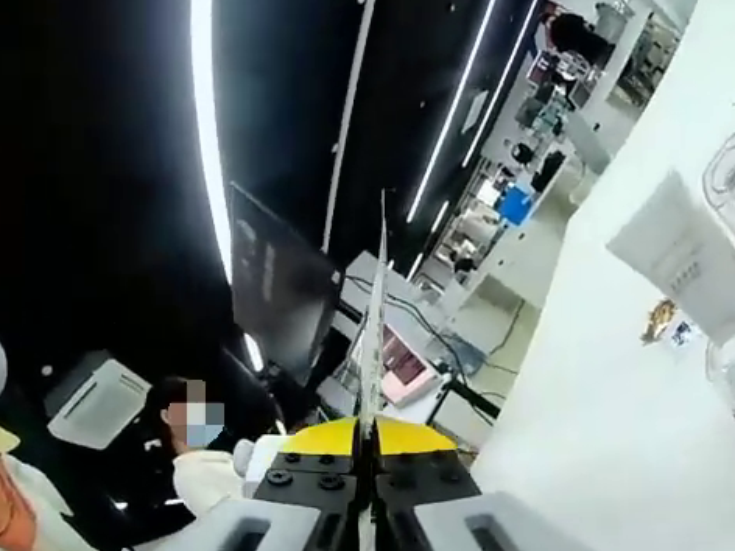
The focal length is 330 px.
Between pixel <290, 212> and pixel <514, 80>, the object deeper in the scene is pixel <514, 80>.
Of pixel <133, 193> and pixel <450, 0>, the one in front from the camera's view is pixel <133, 193>.
From the camera's viewpoint, the closer of pixel <103, 361> and pixel <386, 49> is pixel <103, 361>.
The distance from pixel <103, 361> to pixel <450, 0> is 5.05m.
The z-distance from the camera to pixel <291, 167> is 2.90m.
Pixel <514, 80> lies at a distance from pixel <290, 212> of about 4.86m.
